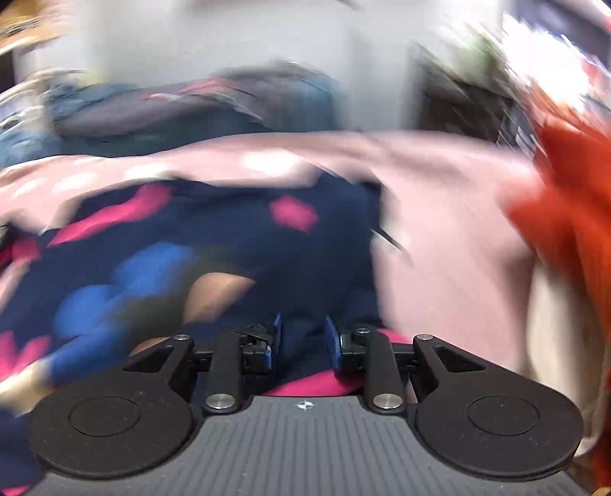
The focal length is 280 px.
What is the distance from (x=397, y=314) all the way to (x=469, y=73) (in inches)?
36.69

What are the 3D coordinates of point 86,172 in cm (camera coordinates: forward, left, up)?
(46.8, 48.2, 16.8)

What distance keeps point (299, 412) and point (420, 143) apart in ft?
1.394

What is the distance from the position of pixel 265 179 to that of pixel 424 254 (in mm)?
226

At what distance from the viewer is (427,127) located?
825mm

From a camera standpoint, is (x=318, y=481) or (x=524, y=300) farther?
(x=524, y=300)

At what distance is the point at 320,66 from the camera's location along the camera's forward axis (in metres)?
1.231

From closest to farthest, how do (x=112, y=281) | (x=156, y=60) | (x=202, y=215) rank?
(x=112, y=281) → (x=202, y=215) → (x=156, y=60)

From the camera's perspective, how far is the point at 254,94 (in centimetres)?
77.5

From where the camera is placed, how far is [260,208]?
0.292 metres

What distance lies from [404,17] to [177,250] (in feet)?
4.474

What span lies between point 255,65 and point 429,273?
1592mm

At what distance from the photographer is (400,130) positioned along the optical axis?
50.23 inches

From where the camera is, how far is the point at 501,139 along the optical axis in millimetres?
711

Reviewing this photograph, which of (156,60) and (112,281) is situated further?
(156,60)

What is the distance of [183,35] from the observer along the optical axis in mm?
1339

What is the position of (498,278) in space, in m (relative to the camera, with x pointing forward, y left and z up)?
(0.183, -0.146, -0.022)

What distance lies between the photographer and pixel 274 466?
3.9 cm

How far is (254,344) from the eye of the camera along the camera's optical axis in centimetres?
9.1

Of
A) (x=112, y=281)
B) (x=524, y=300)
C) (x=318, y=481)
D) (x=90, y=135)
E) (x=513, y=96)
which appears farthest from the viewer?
(x=90, y=135)

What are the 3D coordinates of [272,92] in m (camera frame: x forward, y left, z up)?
(0.786, 0.110, 0.485)

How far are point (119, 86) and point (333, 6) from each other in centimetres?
173.6

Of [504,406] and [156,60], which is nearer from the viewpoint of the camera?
[504,406]
